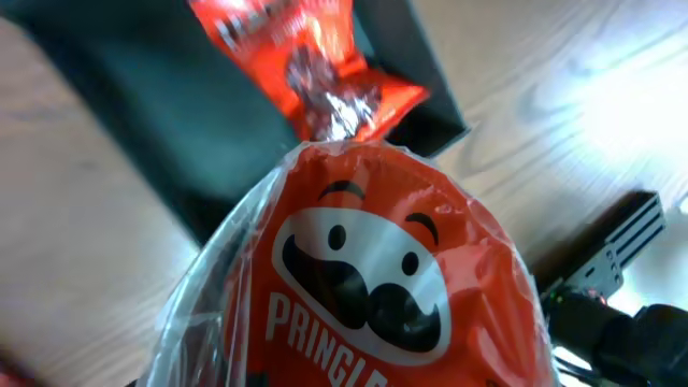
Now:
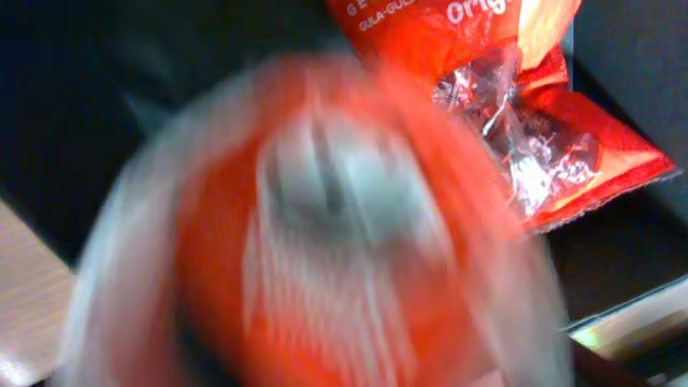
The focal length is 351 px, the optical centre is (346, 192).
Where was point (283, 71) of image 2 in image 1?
[209, 89]
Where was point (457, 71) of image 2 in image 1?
[288, 65]
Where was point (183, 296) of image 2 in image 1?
moved
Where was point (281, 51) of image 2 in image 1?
[206, 80]
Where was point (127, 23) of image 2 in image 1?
[127, 79]
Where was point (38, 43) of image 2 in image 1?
[87, 92]
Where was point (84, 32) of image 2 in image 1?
[107, 86]
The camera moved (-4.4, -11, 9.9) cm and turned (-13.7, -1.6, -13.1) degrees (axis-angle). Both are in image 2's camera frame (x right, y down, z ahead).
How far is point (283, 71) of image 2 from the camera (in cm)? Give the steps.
Match in image 1: (209, 89)
Lens distortion: small
With the camera's turn undone = (209, 89) rotated by (13.7, 1.6, 13.1) degrees = (245, -41)
Parallax in y = -41 - 71 = -112 px
Pixels from centre = -41 - 192 = -233 px
Depth = (focal length × move down - pixels from centre × move ahead) / parallax = (351 × (-11) - (-233) × 9.9) / (-112) = (-3861 - (-2306.7)) / (-112) = -1554.3 / (-112) = 13.9 cm
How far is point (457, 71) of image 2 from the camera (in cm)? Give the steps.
Match in image 1: (288, 65)
Lens distortion: small
With the camera's turn undone = (288, 65) rotated by (13.7, 1.6, 13.1) degrees = (336, -50)
Parallax in x = 336 - 457 = -121 px
Pixels from centre = 336 - 346 = -10 px
Depth = (focal length × move right - pixels from centre × move ahead) / parallax = (351 × (-4.4) - (-10) × 9.9) / (-121) = (-1544.4 - (-99)) / (-121) = -1445.4 / (-121) = 11.9 cm
